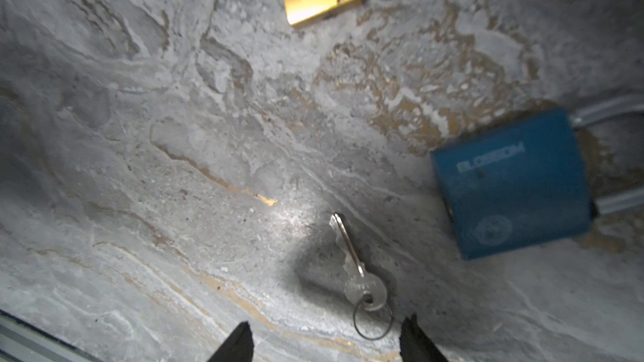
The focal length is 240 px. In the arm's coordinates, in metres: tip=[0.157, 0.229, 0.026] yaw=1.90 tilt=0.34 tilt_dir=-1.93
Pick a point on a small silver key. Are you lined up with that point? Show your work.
Small silver key: at (357, 274)
Going straight down, the gripper lands at: (334, 304)
Gap right in the image ≈ 0.011 m
Gap up in the image ≈ 0.016 m
Image right, in the arm's axes = (cos(yaw), sin(yaw)) = (cos(1.90), sin(1.90)) = (-0.323, 0.946)
Image up, in the arm's axes = (-sin(yaw), cos(yaw)) = (-0.946, -0.323)
Move = gap right * image right + gap up * image up = 0.011 * (-0.323, 0.946) + 0.016 * (-0.946, -0.323) = (-0.019, 0.005) m
Target = tip + move = (0.157, 0.229) + (-0.019, 0.005) = (0.138, 0.234) m
Distance to move = sqrt((-0.019)^2 + 0.005^2) = 0.01965 m
Lined up (within 0.02 m)? 0.01965 < 0.02, so yes
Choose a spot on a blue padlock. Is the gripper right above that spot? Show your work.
Blue padlock: at (513, 185)
Going straight down, the gripper lands at: (334, 304)
Gap right in the image ≈ 0.057 m
Gap up in the image ≈ 0.059 m
Image right, in the arm's axes = (cos(yaw), sin(yaw)) = (cos(1.90), sin(1.90)) = (-0.323, 0.946)
Image up, in the arm's axes = (-sin(yaw), cos(yaw)) = (-0.946, -0.323)
Move = gap right * image right + gap up * image up = 0.057 * (-0.323, 0.946) + 0.059 * (-0.946, -0.323) = (-0.074, 0.035) m
Target = tip + move = (0.157, 0.229) + (-0.074, 0.035) = (0.083, 0.264) m
Distance to move = sqrt((-0.074)^2 + 0.035^2) = 0.082 m
Lined up (within 0.02 m)? 0.082 >= 0.02, so no
